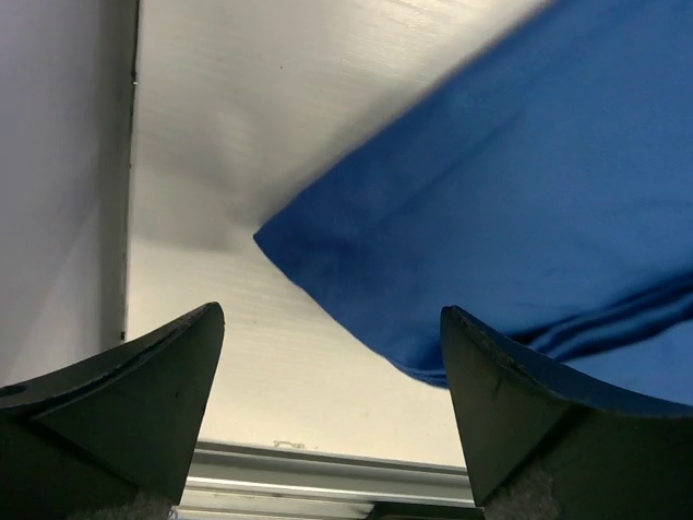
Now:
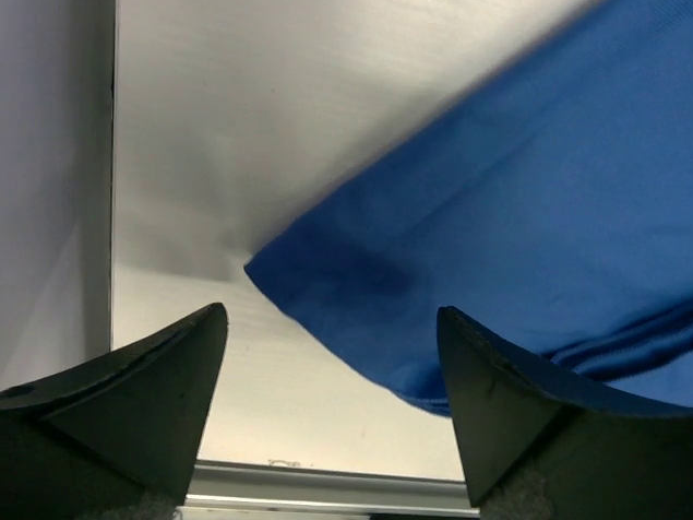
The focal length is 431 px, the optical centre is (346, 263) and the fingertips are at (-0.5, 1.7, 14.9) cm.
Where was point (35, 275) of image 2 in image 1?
[55, 257]
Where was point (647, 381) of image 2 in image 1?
[640, 353]
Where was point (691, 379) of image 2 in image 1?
[682, 351]
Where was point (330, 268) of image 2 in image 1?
[334, 239]
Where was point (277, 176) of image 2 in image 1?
[281, 154]
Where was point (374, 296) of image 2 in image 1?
[375, 267]
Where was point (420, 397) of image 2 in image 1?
[420, 368]
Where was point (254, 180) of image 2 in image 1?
[261, 156]
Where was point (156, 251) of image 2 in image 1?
[171, 225]
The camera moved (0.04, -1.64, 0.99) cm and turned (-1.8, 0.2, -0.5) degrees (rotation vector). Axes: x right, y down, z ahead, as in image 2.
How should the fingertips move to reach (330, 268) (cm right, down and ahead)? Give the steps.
In image 1: (334, 239)
Lens distortion: small
Corrected for the turn = (334, 239) rotated by (1.8, -0.2, 0.5) degrees = (333, 225)
Parallax in y = 225 - 268 = -43 px
Pixels from centre = 225 - 263 = -38 px
Depth = (focal length * move down - pixels from centre * move ahead) / parallax = (431 * (-1.64) - (-38) * 0.99) / (-43) = (-706.84 - (-37.62)) / (-43) = -669.22 / (-43) = 15.6 cm
Right of the camera = (x - centre x) * depth / focal length = (330 - 346) * 15.6 / 431 = -0.6 cm
Down from the camera = (y - centre y) * depth / focal length = (268 - 263) * 15.6 / 431 = 0.2 cm
Offset = (right, down, depth) - fingertips = (-0.6, 0.2, 15.6) - (-0.5, 1.7, 14.9) = (-0.1, -1.5, 0.7) cm
Is that point where the fingertips would close? no
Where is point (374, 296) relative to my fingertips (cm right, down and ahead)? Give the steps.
In image 1: (375, 267)
Lens distortion: small
Corrected for the turn = (375, 267) rotated by (1.8, -0.2, 0.5) degrees = (374, 254)
Parallax in y = 254 - 296 = -42 px
Pixels from centre = 254 - 263 = -9 px
Depth = (focal length * move down - pixels from centre * move ahead) / parallax = (431 * (-1.64) - (-9) * 0.99) / (-42) = (-706.84 - (-8.91)) / (-42) = -697.93 / (-42) = 16.6 cm
Right of the camera = (x - centre x) * depth / focal length = (374 - 346) * 16.6 / 431 = 1.1 cm
Down from the camera = (y - centre y) * depth / focal length = (296 - 263) * 16.6 / 431 = 1.3 cm
Offset = (right, down, depth) - fingertips = (1.1, 1.3, 16.6) - (-0.5, 1.7, 14.9) = (1.6, -0.4, 1.7) cm
Is that point where the fingertips would close? maybe
